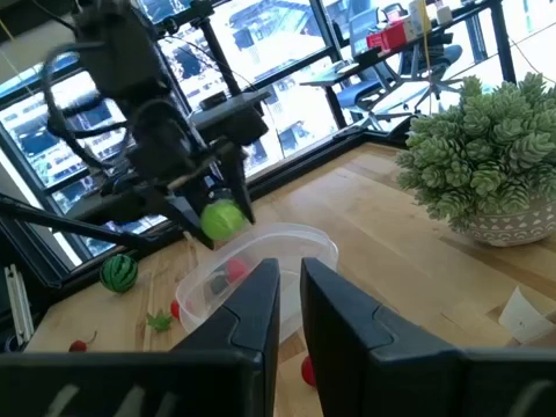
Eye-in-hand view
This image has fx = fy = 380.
The spot at pixel x=547, y=67 is how far from the camera? In inches, please. Roughly is fine. Digits only.
127
The spot at pixel x=367, y=299 — depth? In inches, please. Roughly is fine. Digits only.
3
What's the z-distance of the spot at pixel x=27, y=242 from the camera? In inches, please. Roughly is fine. Digits only.
28
